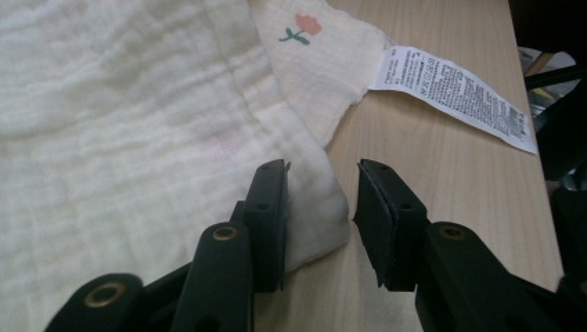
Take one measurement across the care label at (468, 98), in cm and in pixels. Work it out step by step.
True size ≈ 8.8 cm
Edges: (379, 63), (528, 122)
Size in the image = sqrt((528 - 379)^2 + (122 - 63)^2) = 160 px
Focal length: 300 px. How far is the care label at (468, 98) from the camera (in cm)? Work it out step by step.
Depth = focal length * true size / size in the image = 300 * 8.8 / 160 = 16.5 cm
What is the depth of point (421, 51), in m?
0.17
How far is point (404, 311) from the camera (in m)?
0.10
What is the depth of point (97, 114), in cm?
12.0
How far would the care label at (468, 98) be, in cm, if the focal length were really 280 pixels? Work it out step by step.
Depth = focal length * true size / size in the image = 280 * 8.8 / 160 = 15.4 cm
